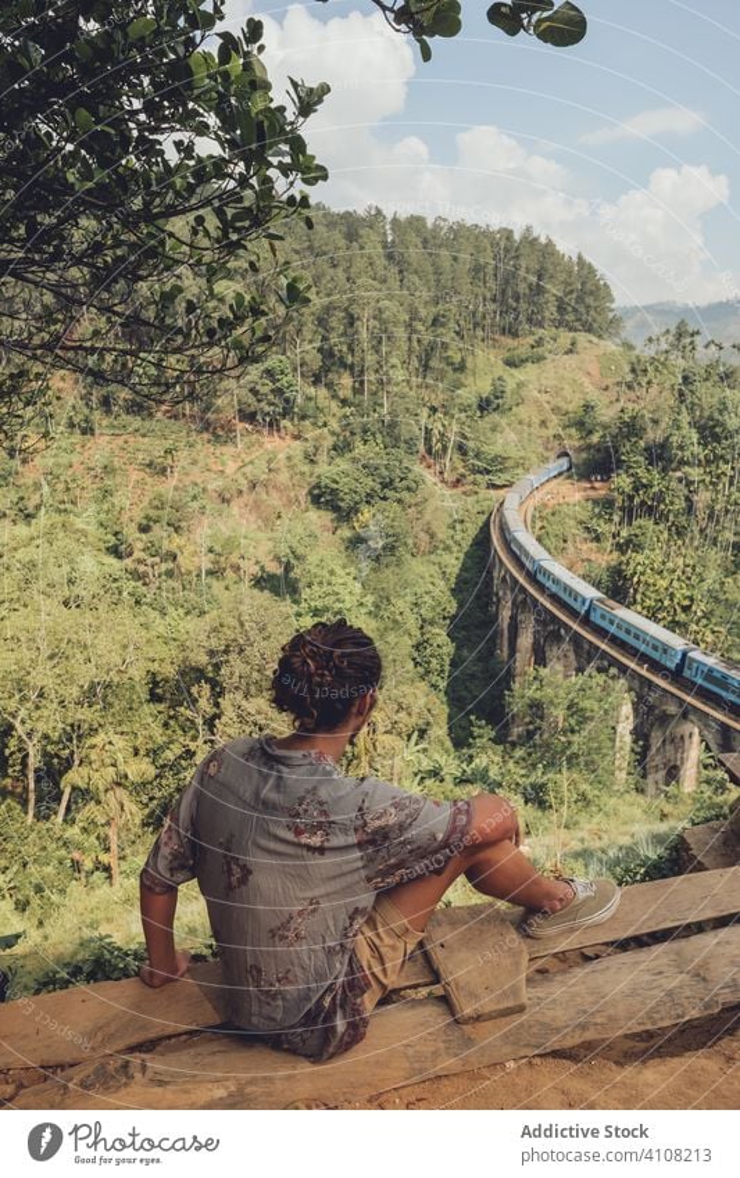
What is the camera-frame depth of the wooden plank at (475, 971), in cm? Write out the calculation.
Opposite edges: (472, 905), (472, 1023)
Physical span across the view: about 32.1 cm
Apparent span = 1023 - 905 = 118 px
Focal length: about 760 px
Depth = focal length * physical span / apparent span = 760 * 32.1 / 118 = 206.7 cm
